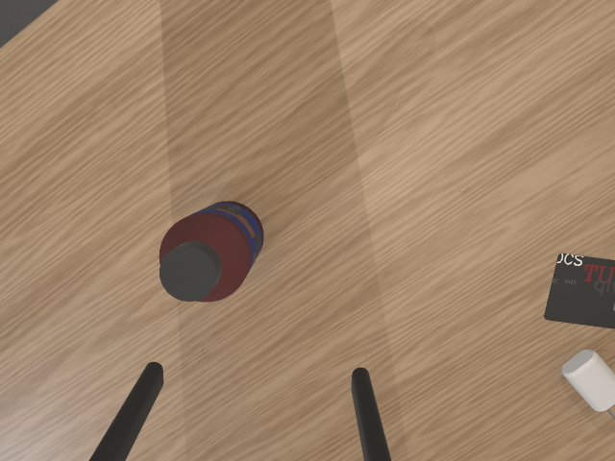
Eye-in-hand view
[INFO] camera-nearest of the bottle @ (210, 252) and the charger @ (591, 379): The bottle.
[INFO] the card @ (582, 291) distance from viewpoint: 34.3 cm.
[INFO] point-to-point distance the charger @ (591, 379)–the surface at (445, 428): 11.7 cm.
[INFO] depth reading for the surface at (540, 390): 35.8 cm.
